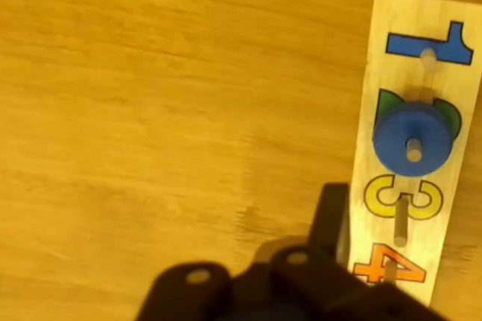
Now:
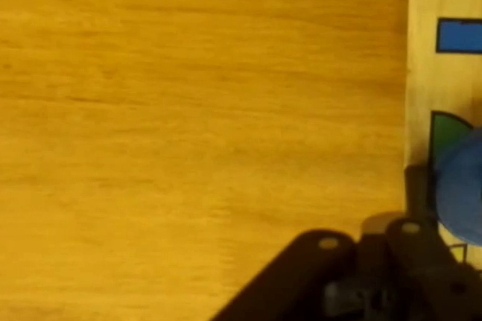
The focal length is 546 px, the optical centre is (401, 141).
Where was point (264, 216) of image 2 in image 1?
[279, 146]
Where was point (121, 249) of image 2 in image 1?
[176, 156]
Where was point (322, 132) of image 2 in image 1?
[326, 96]
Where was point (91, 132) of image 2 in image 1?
[170, 75]
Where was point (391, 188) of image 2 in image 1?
[366, 139]
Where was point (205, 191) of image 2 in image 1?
[241, 124]
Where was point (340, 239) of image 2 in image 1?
on the gripper
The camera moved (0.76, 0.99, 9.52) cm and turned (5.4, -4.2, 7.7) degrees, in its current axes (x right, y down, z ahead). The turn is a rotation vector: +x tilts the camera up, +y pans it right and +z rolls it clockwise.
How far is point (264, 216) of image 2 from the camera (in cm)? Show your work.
Match in image 1: (279, 146)
Lens distortion: small
Without the rotation = (279, 146) rotated by (-5.4, 4.2, -7.7) degrees = (325, 211)
Disparity in x = 325 - 264 = 61 px
Pixels from centre = 325 - 401 = -76 px
Depth = (focal length · move right - pixels from centre · move ahead) / disparity = (546 · 0.76 - (-76) · 9.52) / 61 = (414.96 - (-723.52)) / 61 = 1138.48 / 61 = 18.7 cm
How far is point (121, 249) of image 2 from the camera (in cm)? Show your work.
Match in image 1: (176, 156)
Lens distortion: small
Without the rotation = (176, 156) rotated by (-5.4, 4.2, -7.7) degrees = (227, 234)
Disparity in x = 227 - 121 = 106 px
Pixels from centre = 227 - 401 = -174 px
Depth = (focal length · move right - pixels from centre · move ahead) / disparity = (546 · 0.76 - (-174) · 9.52) / 106 = (414.96 - (-1656.48)) / 106 = 2071.44 / 106 = 19.5 cm
